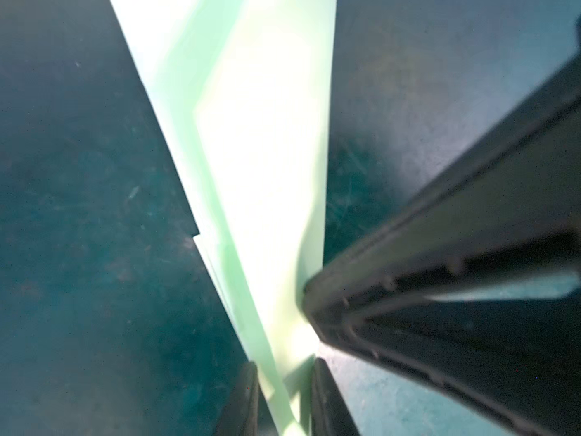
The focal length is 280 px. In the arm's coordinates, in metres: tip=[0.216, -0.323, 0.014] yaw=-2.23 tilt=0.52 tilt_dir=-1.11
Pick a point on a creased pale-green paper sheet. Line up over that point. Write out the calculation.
Creased pale-green paper sheet: pixel (224, 8)
Where the gripper would land: (280, 356)
Gap right in the picture ≈ -0.019 m
Gap up in the picture ≈ 0.108 m
Picture right, in the arm's axes = (cos(yaw), sin(yaw)) = (cos(-2.23), sin(-2.23)) = (-0.612, -0.790)
Picture up, in the arm's axes = (-sin(yaw), cos(yaw)) = (0.790, -0.612)
Move = gap right × picture right + gap up × picture up = -0.019 × (-0.612, -0.790) + 0.108 × (0.790, -0.612) = (0.097, -0.051) m
Target = tip + move = (0.216, -0.323) + (0.097, -0.051) = (0.313, -0.374) m
Distance to move = √(0.097² + (-0.051)²) = 0.110 m
Lined up already (within 0.02 m)? 0.110 ≥ 0.02, so no
